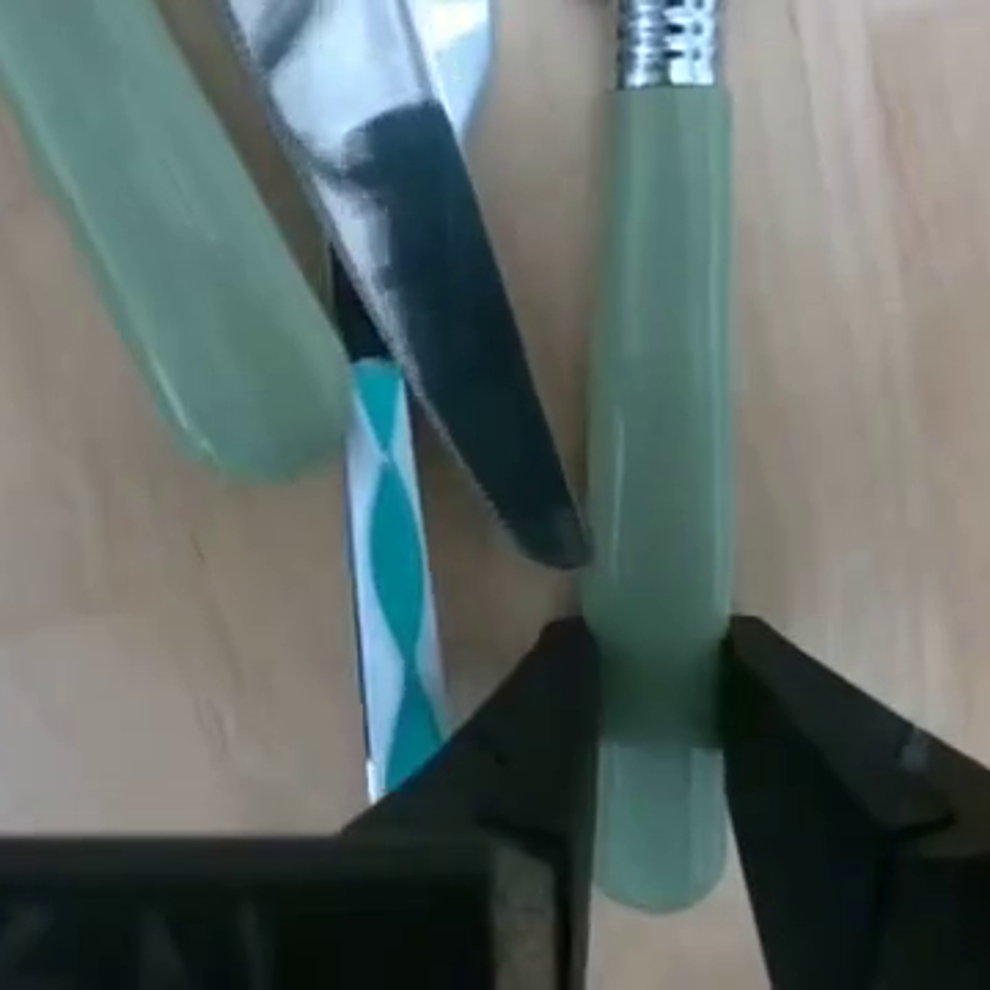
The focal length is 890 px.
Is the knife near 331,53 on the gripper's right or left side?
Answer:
For the knife near 331,53, it's left.
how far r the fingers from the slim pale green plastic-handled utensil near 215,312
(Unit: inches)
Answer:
Roughly 2.5 in.
